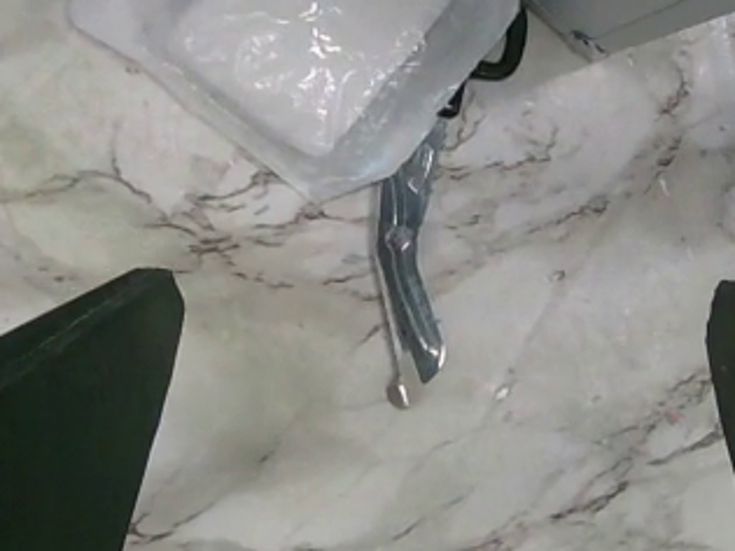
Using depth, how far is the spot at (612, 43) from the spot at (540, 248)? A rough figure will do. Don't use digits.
seven centimetres

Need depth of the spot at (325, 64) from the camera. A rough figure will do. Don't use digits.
twenty-eight centimetres

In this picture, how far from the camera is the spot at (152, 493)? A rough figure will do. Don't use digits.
thirty centimetres

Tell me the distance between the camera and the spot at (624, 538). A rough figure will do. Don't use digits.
thirty-three centimetres

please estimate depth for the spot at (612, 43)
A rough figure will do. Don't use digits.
twenty-eight centimetres

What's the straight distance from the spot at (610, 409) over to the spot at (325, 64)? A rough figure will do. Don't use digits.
sixteen centimetres

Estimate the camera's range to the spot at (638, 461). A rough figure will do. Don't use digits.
thirty-three centimetres

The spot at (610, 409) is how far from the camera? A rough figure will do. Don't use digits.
thirty-two centimetres

